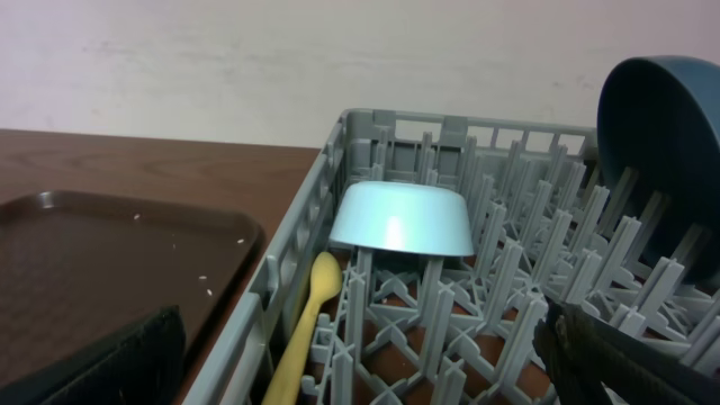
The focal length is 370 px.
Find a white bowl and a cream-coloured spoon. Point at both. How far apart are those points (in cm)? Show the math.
White bowl: at (398, 217), depth ≈ 25.4 cm
Cream-coloured spoon: at (326, 275), depth ≈ 30.2 cm
Offset in the image plane ≈ 7.3 cm
Depth offset = 30.2 - 25.4 = 4.8 cm
Straight-line distance = √(offset in the image plane² + depth offset²) = √(7.3² + 4.8²) = 8.7 cm
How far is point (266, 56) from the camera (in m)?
0.55
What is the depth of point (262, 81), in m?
0.57
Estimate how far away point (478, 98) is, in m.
0.56
